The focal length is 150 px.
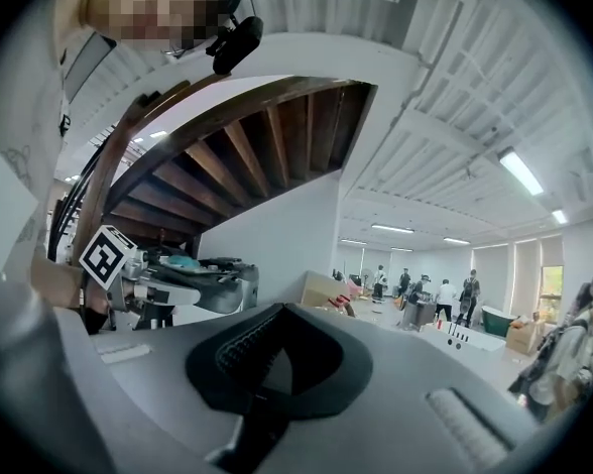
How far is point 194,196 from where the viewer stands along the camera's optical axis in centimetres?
111.7

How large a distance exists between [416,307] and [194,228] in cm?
508.0

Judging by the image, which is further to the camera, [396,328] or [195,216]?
[396,328]

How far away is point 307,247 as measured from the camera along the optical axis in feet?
6.077

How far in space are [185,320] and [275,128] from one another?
1236 mm

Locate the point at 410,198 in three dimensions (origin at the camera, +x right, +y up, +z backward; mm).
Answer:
(2080, 678, -2369)

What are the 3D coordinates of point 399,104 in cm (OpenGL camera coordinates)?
(71.6, 88.1, -71.3)

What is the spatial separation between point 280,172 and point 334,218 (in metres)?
0.867

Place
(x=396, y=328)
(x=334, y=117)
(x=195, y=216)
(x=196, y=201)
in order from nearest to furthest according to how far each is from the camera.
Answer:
(x=334, y=117)
(x=196, y=201)
(x=195, y=216)
(x=396, y=328)

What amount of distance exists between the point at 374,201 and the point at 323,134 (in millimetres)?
1703

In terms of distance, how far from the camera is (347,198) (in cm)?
250.7

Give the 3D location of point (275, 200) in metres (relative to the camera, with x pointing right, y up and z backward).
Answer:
(-0.258, 0.462, -1.862)

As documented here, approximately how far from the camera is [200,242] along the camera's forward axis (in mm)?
1855

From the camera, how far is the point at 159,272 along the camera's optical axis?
58.2 cm

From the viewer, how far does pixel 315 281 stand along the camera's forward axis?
172.4cm

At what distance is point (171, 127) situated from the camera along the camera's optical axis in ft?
2.126

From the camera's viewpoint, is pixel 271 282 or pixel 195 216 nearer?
pixel 195 216

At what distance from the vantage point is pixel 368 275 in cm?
527.6

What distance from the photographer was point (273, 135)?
0.950 metres

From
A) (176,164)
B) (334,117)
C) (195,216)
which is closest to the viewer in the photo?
(176,164)

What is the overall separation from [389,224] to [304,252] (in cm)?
319.5

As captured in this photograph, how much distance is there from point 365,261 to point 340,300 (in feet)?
15.184

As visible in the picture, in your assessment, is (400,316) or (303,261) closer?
(303,261)
